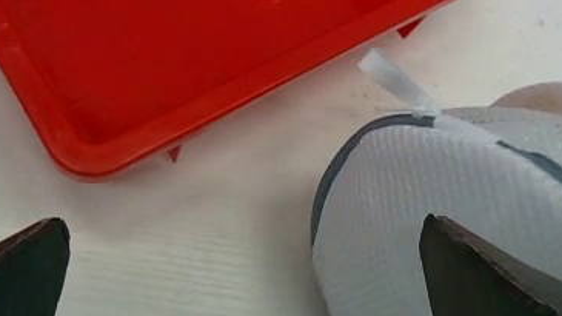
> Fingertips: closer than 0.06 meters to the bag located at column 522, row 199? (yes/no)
No
